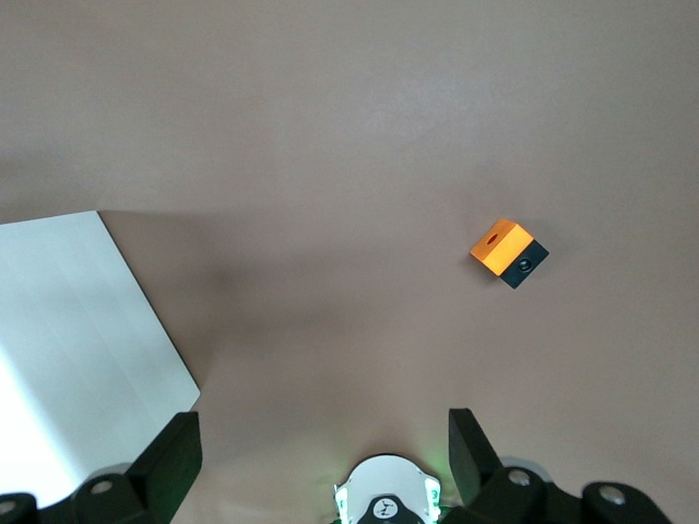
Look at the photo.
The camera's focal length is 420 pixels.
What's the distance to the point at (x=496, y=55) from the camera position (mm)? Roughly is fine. Approximately 598 mm.
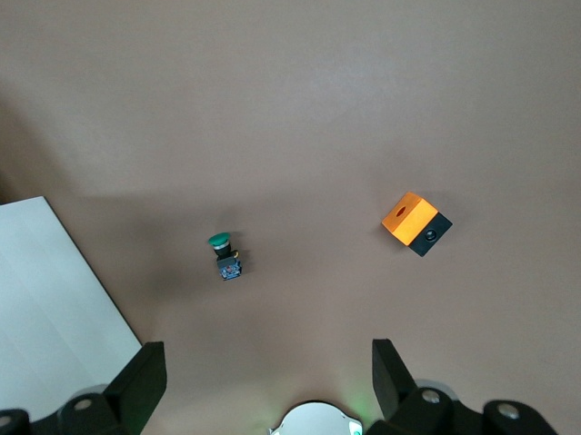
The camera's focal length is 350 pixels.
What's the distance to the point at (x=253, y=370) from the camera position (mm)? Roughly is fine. Approximately 692 mm.
